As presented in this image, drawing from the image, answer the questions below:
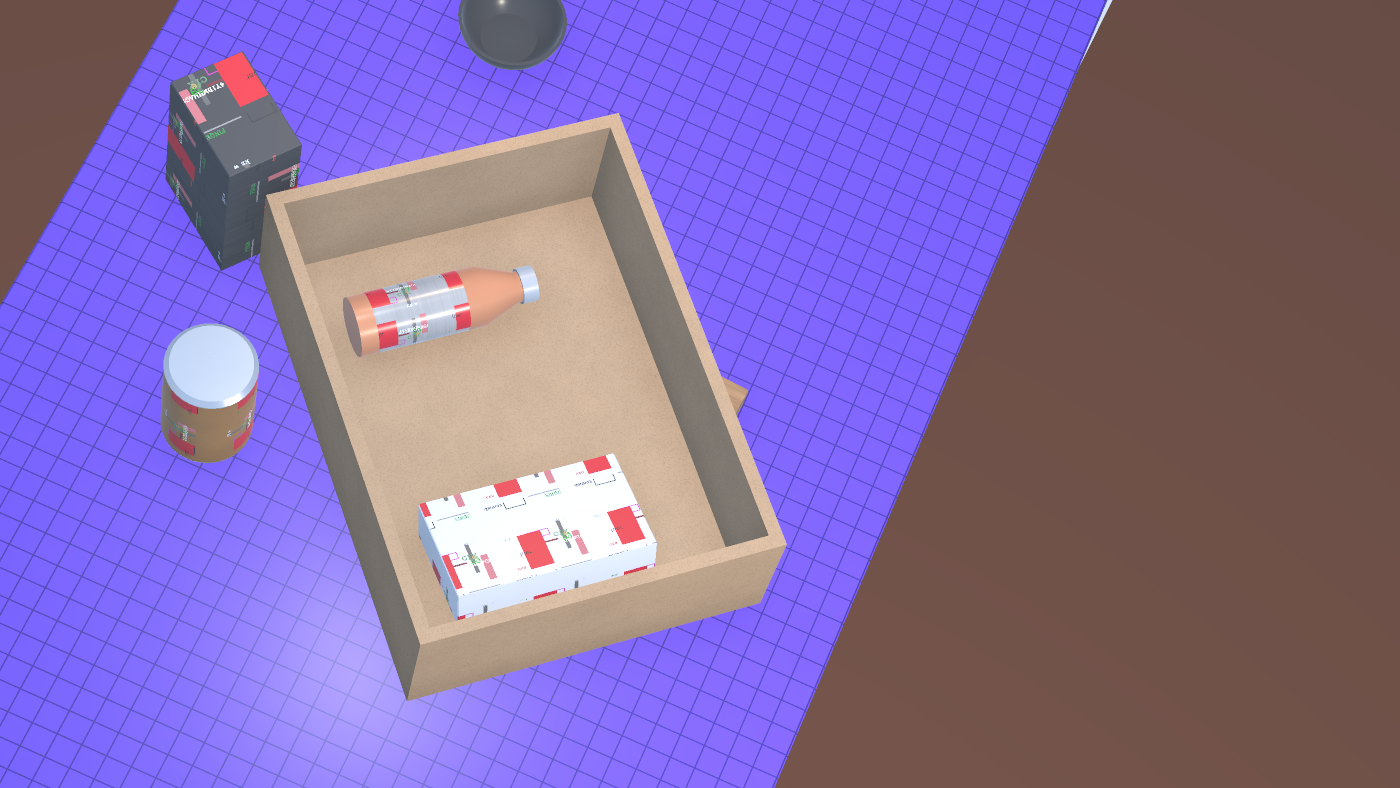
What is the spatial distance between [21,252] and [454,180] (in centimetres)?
118.5

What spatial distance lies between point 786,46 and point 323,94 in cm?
41.0

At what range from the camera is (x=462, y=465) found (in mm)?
2853

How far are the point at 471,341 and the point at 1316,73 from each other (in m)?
1.72

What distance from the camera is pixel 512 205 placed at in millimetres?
2944

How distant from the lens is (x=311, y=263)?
9.549 ft

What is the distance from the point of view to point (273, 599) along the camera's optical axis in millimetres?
2780

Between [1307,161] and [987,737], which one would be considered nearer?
[987,737]

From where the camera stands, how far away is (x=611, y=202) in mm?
2928

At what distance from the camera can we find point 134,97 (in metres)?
2.96

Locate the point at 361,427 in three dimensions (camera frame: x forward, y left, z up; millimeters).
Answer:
(2853, 274, -27)

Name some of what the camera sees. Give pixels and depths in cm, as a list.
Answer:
- box (228, 155): 276.4 cm
- can (209, 392): 272.7 cm

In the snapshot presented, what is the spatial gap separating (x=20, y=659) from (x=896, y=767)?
4.363 feet

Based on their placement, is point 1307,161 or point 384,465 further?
point 1307,161

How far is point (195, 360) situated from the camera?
107.77 inches

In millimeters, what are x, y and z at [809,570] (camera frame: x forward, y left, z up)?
(2865, -89, -144)

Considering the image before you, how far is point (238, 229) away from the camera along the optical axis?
9.342ft

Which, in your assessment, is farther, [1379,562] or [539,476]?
[1379,562]
